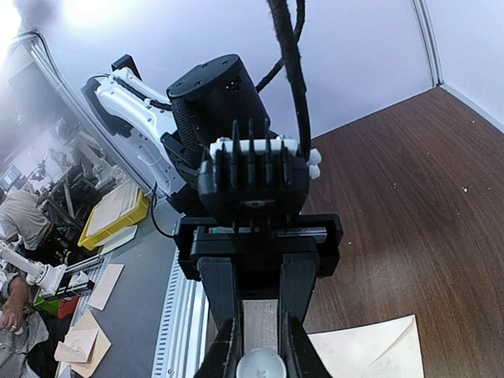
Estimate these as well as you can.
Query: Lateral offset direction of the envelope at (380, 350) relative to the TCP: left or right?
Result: Right
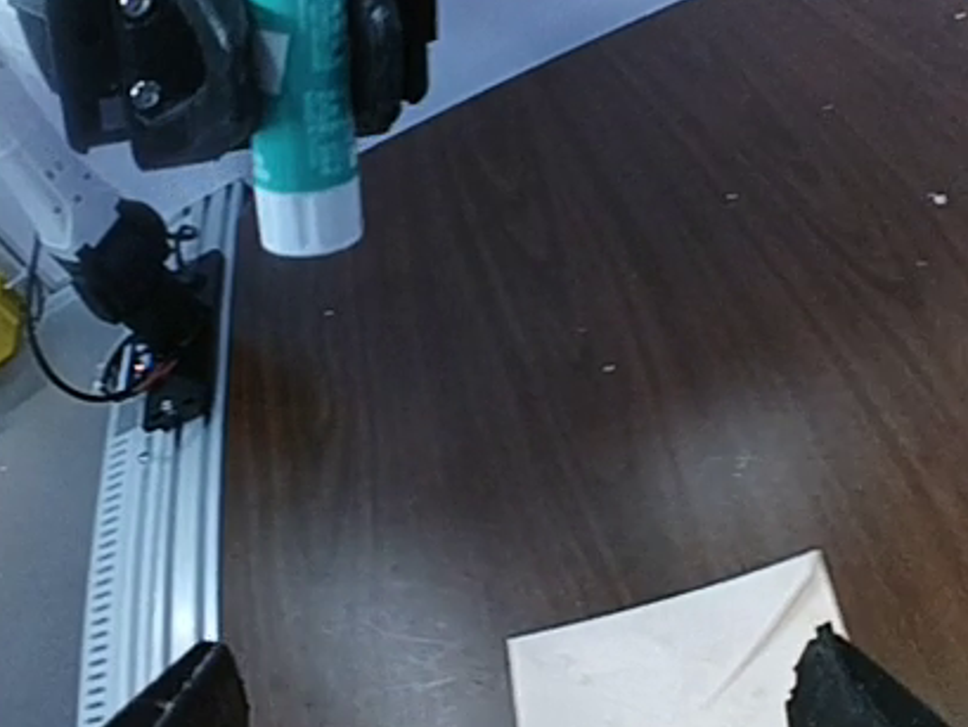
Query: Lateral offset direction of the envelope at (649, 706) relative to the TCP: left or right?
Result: Right
